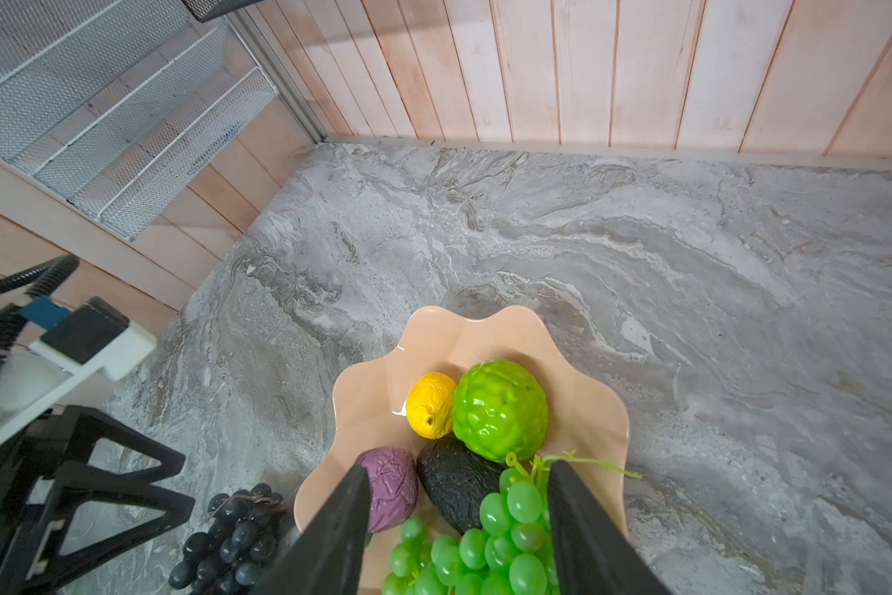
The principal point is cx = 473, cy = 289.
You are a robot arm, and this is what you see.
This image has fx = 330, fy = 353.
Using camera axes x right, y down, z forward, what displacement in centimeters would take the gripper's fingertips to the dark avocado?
(0.5, 7.6, 14.8)
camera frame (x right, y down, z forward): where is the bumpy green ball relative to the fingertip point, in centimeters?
(3.2, 2.7, 13.5)
